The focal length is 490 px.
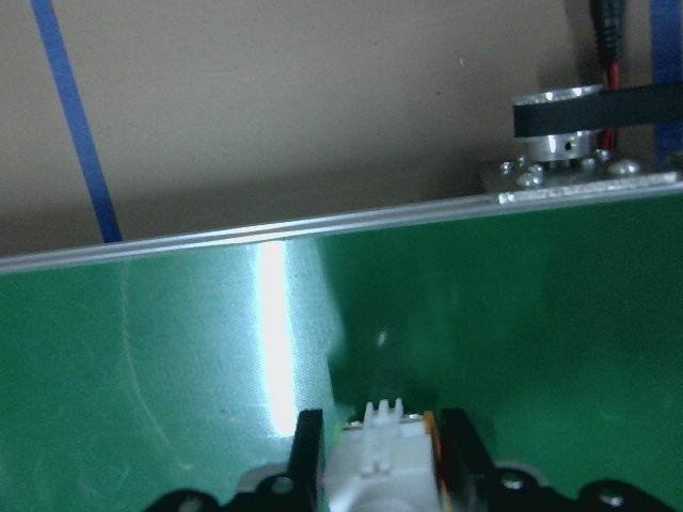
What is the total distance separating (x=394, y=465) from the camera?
0.137m

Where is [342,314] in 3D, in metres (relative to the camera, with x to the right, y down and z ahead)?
(-0.001, 0.019, 0.156)

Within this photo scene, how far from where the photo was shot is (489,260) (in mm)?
142

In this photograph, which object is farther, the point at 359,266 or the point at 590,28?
the point at 590,28

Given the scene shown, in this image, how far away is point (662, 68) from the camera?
0.180 m

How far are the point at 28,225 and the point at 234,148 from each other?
4.59 inches

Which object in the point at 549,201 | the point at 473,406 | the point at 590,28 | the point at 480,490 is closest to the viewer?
the point at 480,490

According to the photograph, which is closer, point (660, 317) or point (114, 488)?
point (660, 317)

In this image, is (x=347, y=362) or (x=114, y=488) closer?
(x=347, y=362)

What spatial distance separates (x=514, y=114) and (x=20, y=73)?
0.214m

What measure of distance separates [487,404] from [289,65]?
0.490 feet

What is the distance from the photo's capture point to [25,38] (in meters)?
0.217

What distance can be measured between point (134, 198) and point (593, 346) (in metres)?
0.198

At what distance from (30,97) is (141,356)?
13.9 cm

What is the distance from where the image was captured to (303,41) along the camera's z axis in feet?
0.650

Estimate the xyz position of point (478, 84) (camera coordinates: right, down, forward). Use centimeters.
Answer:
(5.2, -6.7, 19.2)

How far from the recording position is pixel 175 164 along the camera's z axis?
222 mm

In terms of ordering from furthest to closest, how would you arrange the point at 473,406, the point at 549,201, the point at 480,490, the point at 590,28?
the point at 590,28 > the point at 473,406 > the point at 549,201 > the point at 480,490

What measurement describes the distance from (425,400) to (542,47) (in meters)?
0.136

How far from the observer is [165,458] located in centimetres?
18.4

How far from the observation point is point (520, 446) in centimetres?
15.8

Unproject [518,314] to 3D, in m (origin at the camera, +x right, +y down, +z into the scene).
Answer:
(0.051, 0.017, 0.146)

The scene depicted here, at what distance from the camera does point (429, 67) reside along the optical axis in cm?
19.3
